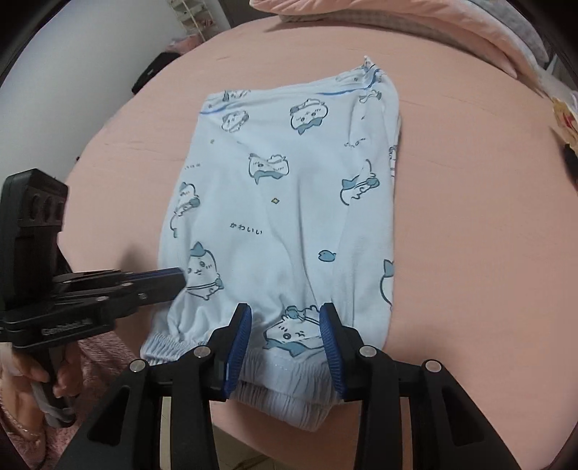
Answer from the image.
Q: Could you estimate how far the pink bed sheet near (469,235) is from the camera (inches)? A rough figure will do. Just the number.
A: 5
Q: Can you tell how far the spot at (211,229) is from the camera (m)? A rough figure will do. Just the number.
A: 0.18
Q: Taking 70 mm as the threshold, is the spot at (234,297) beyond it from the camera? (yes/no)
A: Yes.
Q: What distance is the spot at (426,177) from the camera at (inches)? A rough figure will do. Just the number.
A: 6
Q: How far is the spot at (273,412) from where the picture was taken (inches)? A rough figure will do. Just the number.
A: 4
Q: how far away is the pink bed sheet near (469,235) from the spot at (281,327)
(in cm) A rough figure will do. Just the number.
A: 16
